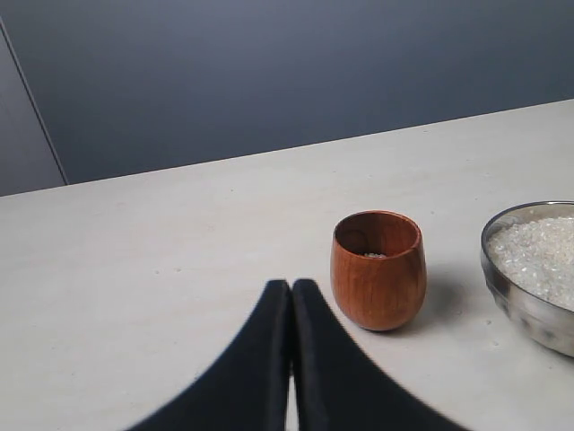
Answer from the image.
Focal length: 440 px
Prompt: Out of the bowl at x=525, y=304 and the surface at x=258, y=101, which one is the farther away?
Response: The surface at x=258, y=101.

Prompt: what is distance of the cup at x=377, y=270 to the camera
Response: 31.7 cm.

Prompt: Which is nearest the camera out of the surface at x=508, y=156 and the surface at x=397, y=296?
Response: The surface at x=397, y=296.

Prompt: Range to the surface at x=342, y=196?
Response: 56.5 cm.

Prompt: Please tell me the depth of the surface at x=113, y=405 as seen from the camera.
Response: 32.9 cm.

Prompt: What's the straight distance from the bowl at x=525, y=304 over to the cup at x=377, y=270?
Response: 9.7 cm.

